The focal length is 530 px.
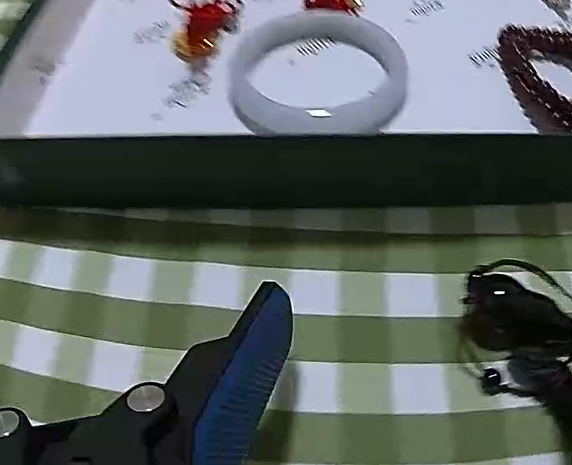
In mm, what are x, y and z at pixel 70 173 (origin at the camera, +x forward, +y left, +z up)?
(160, 70, 16)

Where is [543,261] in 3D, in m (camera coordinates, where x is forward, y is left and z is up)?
(0.153, -0.080, -0.011)

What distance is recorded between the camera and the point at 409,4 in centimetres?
23.0

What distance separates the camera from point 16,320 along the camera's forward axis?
15.7 centimetres

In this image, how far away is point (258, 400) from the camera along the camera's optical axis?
0.338 feet

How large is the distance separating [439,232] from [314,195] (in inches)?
1.60

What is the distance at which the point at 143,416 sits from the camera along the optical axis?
0.082m

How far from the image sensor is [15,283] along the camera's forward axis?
6.47 inches

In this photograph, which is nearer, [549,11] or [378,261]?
[378,261]

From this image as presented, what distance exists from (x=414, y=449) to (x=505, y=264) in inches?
2.55

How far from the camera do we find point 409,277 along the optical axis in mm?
156

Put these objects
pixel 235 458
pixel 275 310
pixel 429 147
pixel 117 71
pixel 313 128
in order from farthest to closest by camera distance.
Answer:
pixel 117 71 → pixel 313 128 → pixel 429 147 → pixel 275 310 → pixel 235 458

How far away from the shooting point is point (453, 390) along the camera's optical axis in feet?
0.445

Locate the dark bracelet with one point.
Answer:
(517, 343)

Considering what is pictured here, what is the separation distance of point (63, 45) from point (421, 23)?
0.168 metres

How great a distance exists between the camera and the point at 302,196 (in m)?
0.165

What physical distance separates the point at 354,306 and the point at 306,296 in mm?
14

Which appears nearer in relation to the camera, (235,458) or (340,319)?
(235,458)
